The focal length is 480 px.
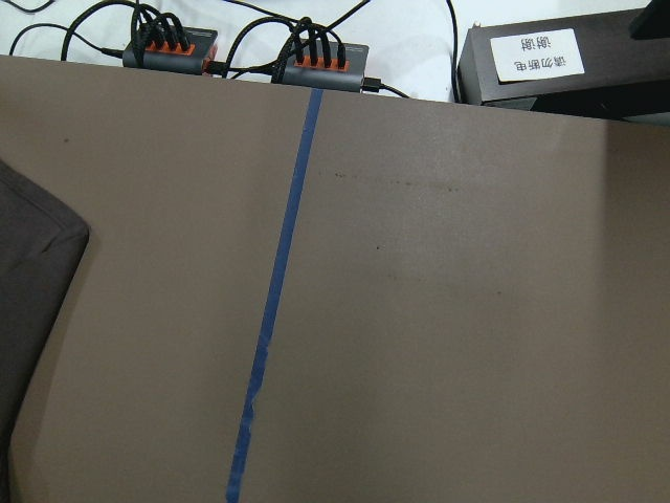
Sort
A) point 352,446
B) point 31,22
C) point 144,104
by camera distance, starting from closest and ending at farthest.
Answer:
point 352,446 → point 144,104 → point 31,22

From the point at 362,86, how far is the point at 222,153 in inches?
7.19

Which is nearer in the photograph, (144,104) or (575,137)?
(575,137)

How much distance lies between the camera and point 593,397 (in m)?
0.353

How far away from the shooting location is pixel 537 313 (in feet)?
1.214

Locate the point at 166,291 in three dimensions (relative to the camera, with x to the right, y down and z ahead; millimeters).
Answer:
(-138, 34, 395)

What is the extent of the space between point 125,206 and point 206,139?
3.57 inches

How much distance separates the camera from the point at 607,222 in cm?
38.3

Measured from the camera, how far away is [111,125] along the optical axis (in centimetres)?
43.5

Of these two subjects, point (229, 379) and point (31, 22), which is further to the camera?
point (31, 22)

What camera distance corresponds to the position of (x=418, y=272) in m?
0.384

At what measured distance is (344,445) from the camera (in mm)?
356

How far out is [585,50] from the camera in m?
0.454

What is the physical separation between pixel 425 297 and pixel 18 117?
40.1cm

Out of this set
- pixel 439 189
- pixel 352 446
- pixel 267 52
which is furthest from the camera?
pixel 267 52

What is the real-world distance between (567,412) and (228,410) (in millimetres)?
251

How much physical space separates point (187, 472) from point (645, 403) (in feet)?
1.111

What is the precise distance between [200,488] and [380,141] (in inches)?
12.08

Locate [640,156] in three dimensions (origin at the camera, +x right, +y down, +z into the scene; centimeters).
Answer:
(24.8, -7.6, 39.4)

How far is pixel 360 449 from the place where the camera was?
0.355m

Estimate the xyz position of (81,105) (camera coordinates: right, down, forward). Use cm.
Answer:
(-23.4, -13.2, 44.3)

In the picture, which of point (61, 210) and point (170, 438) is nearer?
point (170, 438)

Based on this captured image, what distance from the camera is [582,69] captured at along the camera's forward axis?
45.0 cm
